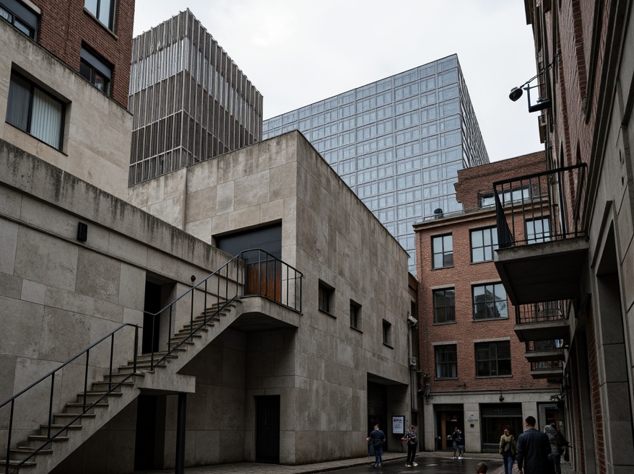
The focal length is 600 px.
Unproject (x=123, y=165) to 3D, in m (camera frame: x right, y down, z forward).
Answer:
(-6.69, -2.46, 20.65)

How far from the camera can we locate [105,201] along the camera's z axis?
49.4ft

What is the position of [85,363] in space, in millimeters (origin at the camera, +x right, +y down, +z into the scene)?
(-5451, 2992, 13868)

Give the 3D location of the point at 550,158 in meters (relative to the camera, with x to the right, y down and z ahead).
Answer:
(9.25, -3.10, 24.35)

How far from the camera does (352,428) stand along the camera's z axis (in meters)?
25.7

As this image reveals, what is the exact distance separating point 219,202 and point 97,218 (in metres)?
9.94

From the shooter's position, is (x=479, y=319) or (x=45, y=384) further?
(x=479, y=319)

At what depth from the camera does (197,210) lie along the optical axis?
25.1 m

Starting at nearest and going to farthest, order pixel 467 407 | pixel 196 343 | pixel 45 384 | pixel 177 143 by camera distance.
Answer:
pixel 45 384 < pixel 196 343 < pixel 467 407 < pixel 177 143

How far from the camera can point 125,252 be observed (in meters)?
15.6

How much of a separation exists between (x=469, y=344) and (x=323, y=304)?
1709cm

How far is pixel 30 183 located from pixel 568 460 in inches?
1049

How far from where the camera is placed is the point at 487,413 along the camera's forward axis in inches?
1477

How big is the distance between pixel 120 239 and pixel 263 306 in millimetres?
5177

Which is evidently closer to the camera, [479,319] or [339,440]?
[339,440]

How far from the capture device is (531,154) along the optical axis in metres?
48.7

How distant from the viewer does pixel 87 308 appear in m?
14.1

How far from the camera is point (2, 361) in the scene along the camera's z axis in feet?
38.4

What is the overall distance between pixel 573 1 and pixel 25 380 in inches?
501

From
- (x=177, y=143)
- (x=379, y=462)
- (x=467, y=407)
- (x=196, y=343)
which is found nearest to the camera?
(x=196, y=343)

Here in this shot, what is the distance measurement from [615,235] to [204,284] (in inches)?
546

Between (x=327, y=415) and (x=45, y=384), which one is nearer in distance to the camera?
(x=45, y=384)

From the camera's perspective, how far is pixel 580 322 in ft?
42.6
